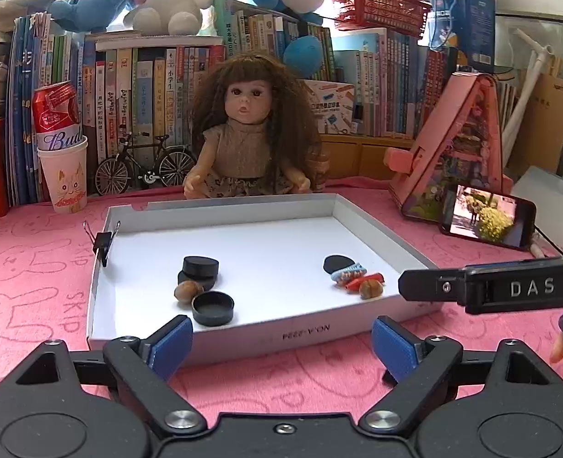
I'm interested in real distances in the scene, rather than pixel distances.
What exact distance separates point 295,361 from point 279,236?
0.649 feet

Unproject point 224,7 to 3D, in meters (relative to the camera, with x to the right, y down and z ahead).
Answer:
(-0.099, -0.382, 0.493)

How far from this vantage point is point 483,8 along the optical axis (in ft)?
1.948

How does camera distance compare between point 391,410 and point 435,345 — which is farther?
point 435,345

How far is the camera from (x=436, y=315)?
29.4 centimetres

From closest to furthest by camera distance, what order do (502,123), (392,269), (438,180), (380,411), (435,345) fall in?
(380,411)
(435,345)
(392,269)
(438,180)
(502,123)

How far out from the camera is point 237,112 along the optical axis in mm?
452

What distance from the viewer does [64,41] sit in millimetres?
386

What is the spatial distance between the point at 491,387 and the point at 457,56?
826 mm

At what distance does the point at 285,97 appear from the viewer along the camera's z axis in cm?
45.2

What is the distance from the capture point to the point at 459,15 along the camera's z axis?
2.025 ft

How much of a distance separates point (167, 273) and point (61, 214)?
0.795ft

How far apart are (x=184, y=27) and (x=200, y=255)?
384 mm

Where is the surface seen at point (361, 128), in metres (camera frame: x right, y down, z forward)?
(0.155, -0.197, 0.633)

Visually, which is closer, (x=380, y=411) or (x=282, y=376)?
(x=380, y=411)

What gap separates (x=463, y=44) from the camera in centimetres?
64.6

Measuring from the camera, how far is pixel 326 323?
9.45 inches

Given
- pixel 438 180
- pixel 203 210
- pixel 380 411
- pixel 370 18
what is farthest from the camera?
pixel 370 18

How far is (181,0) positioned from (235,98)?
0.809 ft

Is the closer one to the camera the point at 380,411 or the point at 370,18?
the point at 380,411

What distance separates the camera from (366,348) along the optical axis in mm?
251

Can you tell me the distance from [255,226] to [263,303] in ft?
0.501

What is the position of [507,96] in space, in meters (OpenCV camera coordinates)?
(0.569, -0.340, 0.679)
